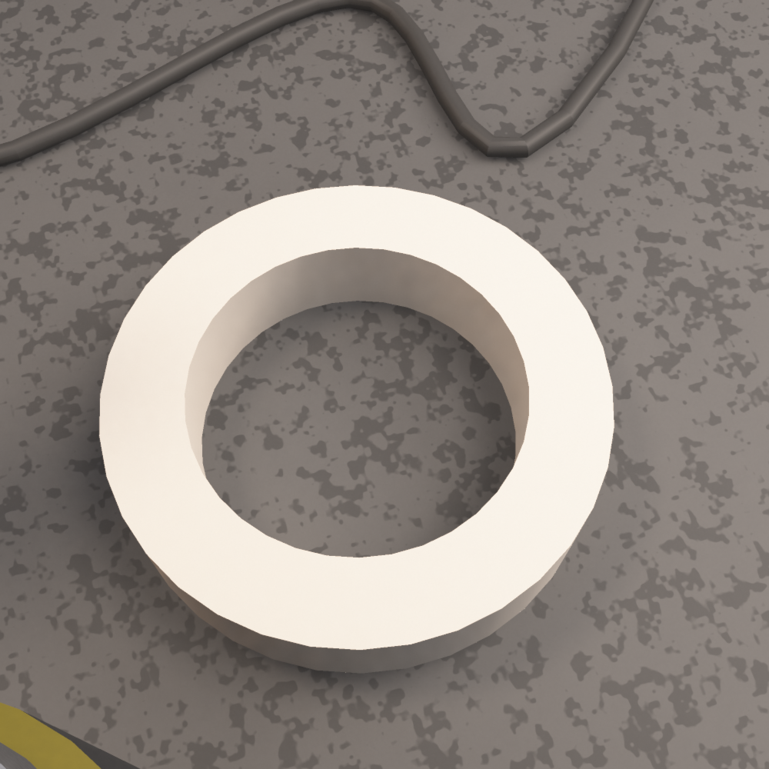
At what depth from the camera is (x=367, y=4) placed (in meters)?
0.300

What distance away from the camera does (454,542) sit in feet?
0.665

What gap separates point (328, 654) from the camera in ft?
0.653

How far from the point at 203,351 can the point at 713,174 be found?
0.495ft

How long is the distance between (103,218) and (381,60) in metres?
0.095

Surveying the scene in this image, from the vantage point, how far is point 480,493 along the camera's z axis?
233mm

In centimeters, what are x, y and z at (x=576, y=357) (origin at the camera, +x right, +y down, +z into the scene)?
(4.3, -0.6, 22.2)

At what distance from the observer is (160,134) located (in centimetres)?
28.2

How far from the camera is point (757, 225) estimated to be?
26.9 cm

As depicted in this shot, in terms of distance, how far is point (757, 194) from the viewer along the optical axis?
273 mm

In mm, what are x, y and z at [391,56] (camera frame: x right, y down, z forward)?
(2, -98, 296)

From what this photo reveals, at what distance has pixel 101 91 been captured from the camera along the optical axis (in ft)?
0.946

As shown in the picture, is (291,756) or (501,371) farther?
(501,371)

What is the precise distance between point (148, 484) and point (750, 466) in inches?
5.53

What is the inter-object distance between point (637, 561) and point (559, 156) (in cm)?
11.8

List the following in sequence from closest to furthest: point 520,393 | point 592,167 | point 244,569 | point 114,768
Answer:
point 114,768
point 244,569
point 520,393
point 592,167

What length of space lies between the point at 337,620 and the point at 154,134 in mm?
156

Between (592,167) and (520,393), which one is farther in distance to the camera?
(592,167)

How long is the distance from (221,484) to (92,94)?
0.425 feet

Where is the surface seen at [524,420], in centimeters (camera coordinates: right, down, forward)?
(3.2, 0.8, 22.5)

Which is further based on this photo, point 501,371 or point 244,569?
point 501,371

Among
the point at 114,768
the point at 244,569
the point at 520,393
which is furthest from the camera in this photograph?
the point at 520,393

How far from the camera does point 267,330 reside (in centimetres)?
25.3
